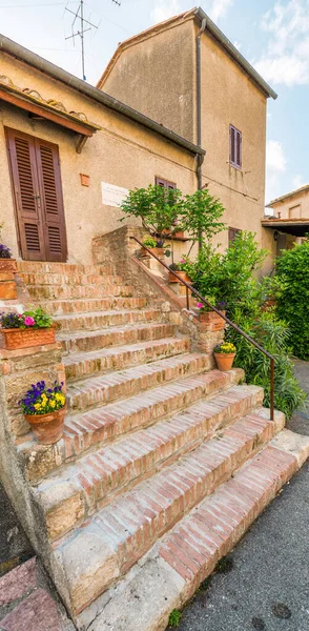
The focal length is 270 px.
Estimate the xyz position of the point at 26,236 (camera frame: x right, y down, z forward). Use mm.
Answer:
(-2225, -1383, 4738)

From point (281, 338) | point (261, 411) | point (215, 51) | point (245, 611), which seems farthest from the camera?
point (215, 51)

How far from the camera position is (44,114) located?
4.36 m

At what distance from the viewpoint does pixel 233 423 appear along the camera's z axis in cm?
301

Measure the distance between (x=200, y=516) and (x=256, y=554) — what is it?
0.43 metres

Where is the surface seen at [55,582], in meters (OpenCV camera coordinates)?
(-0.58, 1.56, 1.59)

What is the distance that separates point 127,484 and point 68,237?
179 inches

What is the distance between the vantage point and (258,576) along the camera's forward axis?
5.77 ft

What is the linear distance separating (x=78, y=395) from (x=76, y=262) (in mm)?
3691

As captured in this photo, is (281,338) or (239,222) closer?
(281,338)

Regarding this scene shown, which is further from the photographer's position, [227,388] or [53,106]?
[53,106]

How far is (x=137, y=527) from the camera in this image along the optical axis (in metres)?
1.71

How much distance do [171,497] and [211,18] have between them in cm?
1123

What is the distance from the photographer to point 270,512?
225 cm

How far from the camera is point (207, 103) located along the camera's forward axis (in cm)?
803

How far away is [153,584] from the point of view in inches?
62.2

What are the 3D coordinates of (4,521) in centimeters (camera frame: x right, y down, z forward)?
(-118, 161, 213)

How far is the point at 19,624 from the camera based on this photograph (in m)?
1.44

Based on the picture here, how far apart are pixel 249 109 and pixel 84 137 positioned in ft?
25.7

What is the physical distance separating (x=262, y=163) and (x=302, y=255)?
593 cm

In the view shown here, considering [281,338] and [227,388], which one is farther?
[281,338]

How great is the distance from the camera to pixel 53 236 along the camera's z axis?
5039mm

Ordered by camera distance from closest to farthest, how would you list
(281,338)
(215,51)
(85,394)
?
1. (85,394)
2. (281,338)
3. (215,51)
